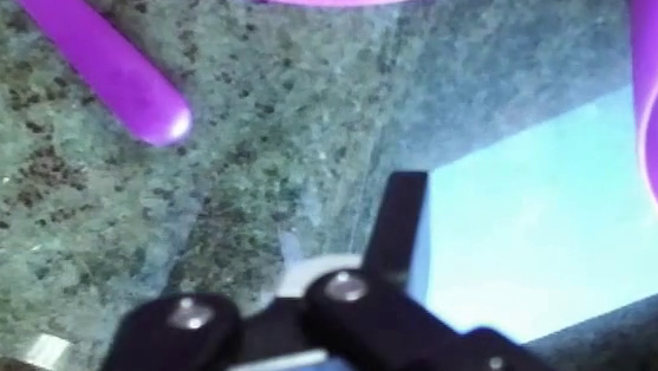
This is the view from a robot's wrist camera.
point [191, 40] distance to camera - 11.0 in
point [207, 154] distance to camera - 12.0 in
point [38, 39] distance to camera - 11.3 in
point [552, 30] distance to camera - 10.1 in
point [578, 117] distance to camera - 10.8 in
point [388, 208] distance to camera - 5.5 in
